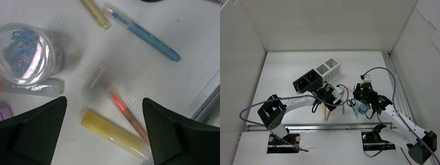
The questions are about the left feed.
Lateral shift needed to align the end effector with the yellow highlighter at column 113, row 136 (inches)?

0.5 inches to the right

